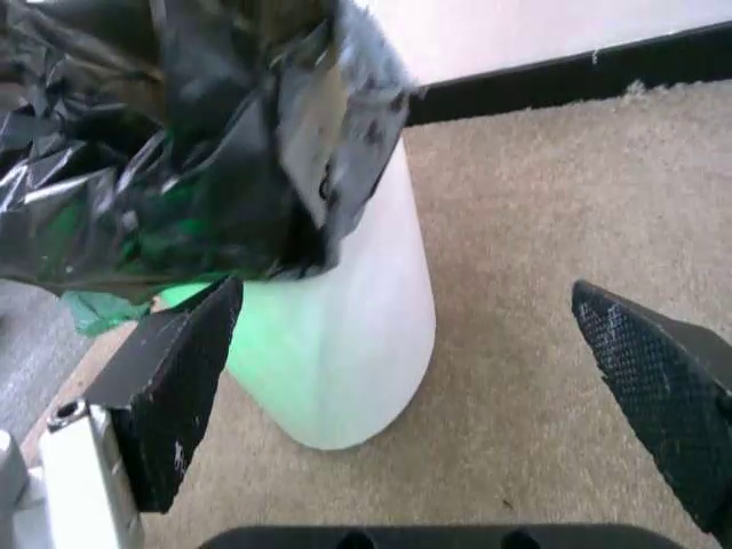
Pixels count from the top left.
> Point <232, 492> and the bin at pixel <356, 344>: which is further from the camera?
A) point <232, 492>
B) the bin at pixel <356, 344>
A
